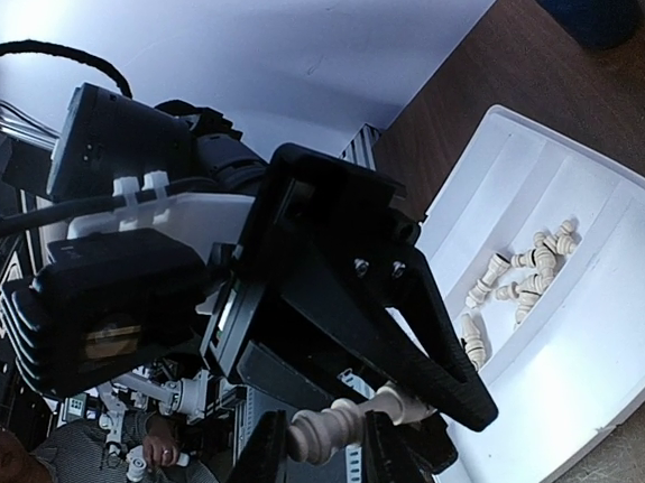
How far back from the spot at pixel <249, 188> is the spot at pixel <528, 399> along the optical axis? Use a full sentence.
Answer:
Along the optical axis, the spot at pixel <528, 399> is offset behind the spot at pixel <249, 188> by 4 inches.
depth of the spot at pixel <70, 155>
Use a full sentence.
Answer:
The camera sees the spot at pixel <70, 155> at a depth of 5 inches.
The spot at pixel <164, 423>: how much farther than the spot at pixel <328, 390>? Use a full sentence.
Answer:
Depth-wise, the spot at pixel <164, 423> exceeds the spot at pixel <328, 390> by 33 inches.
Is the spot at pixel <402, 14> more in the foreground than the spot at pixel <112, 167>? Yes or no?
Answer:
no
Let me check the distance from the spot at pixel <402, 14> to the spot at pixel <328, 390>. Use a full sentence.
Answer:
The 3D distance between the spot at pixel <402, 14> and the spot at pixel <328, 390> comes to 22 inches.
